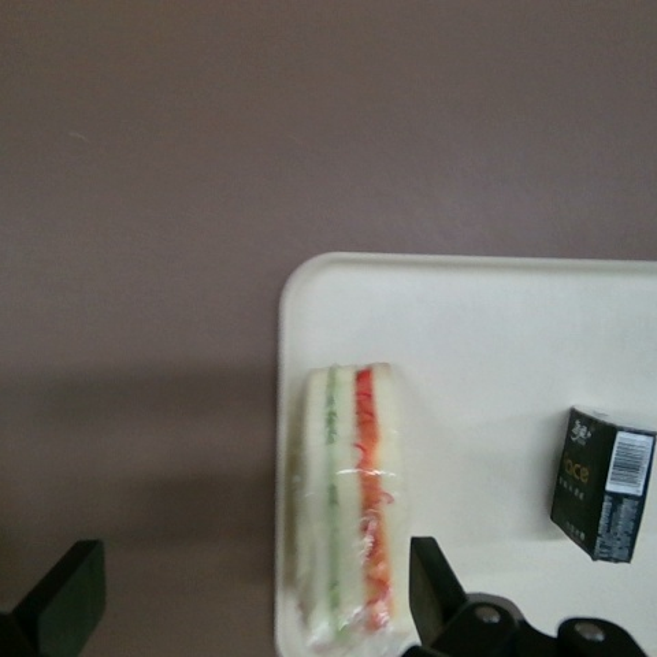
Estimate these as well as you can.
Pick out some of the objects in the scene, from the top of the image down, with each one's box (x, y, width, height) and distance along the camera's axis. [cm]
wrapped sandwich: [296, 364, 116, 293]; 24.7 cm
small black box: [550, 408, 107, 155]; 28.5 cm

